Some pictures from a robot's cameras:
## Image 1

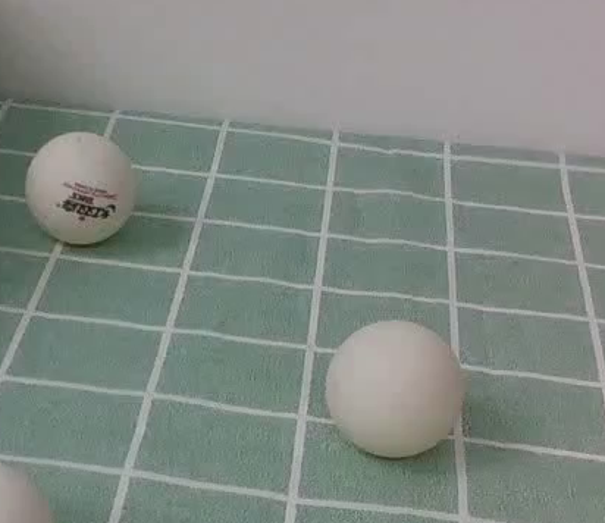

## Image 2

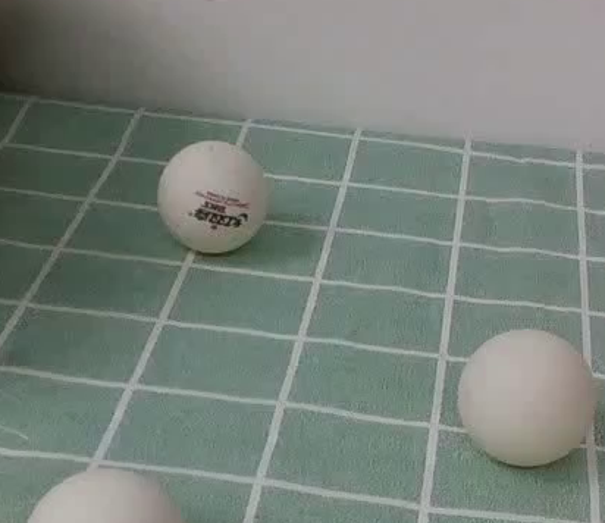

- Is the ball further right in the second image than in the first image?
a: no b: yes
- b
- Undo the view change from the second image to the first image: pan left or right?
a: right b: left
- b
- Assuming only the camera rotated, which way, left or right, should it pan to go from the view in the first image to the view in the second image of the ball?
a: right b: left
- b
